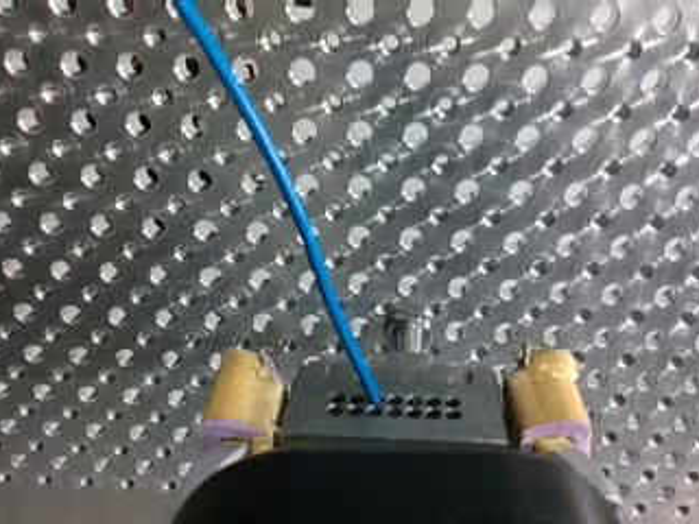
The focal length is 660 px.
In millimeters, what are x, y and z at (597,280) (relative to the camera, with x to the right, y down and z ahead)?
(97, 7, 252)

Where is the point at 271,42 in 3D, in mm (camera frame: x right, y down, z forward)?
(-26, -74, 228)

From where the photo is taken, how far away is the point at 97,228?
26.4 cm

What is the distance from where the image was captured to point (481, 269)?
255 mm

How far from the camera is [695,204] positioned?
0.24 meters

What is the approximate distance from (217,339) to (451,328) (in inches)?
3.86

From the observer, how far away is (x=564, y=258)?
24.9cm

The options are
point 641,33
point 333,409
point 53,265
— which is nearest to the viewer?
point 333,409

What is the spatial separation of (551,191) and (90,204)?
0.571 feet

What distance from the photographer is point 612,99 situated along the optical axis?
0.22 m

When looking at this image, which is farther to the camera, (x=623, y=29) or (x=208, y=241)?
(x=208, y=241)

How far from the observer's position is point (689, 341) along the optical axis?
0.849ft

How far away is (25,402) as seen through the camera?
303 millimetres

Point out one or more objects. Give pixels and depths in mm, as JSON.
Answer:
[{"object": "black connector", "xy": [394, 405], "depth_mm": 134}, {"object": "small metal stud", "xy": [405, 328], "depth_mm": 260}]

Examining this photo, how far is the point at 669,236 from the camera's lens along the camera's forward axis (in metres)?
0.24

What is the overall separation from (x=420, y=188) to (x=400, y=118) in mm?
27

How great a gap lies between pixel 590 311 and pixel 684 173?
0.06 m

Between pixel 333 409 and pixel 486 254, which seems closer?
pixel 333 409
